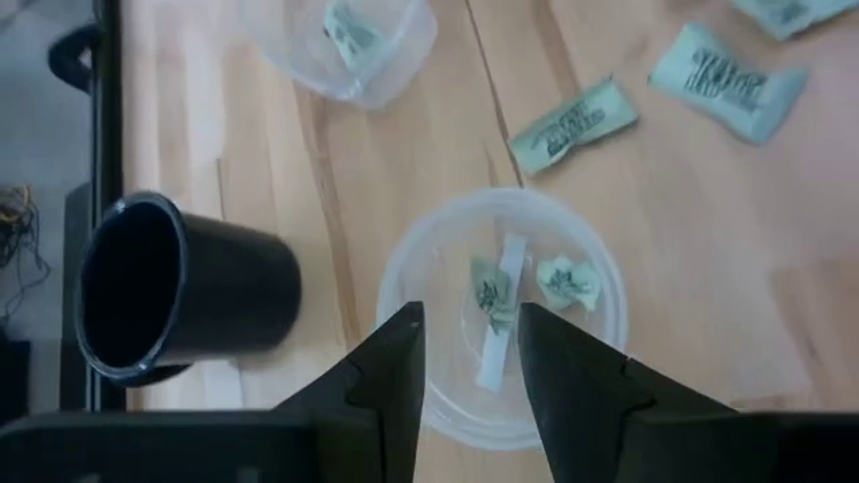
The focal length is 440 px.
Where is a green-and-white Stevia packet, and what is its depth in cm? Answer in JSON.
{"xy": [353, 34], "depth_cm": 29.6}
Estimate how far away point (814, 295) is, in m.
0.17
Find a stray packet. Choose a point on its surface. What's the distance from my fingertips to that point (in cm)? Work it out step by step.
Where the fingertips would meet: pixel (473, 321), depth ≈ 11.0 cm
Stray packet: pixel (744, 95), depth ≈ 19.1 cm
Forward = object depth − fingertip depth = 19.1 − 11.0 = 8.1 cm
Right of the fingertips ≈ 12.8 cm
Down from the fingertips ≈ -8.5 cm
Straight-line distance = √(forward² + right² + down²) = √(8.1² + 12.8² + (-8.5)²) = 17.4 cm
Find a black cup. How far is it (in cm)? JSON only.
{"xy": [189, 283], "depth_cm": 21.5}
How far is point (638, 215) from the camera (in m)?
0.21
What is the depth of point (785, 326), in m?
0.18
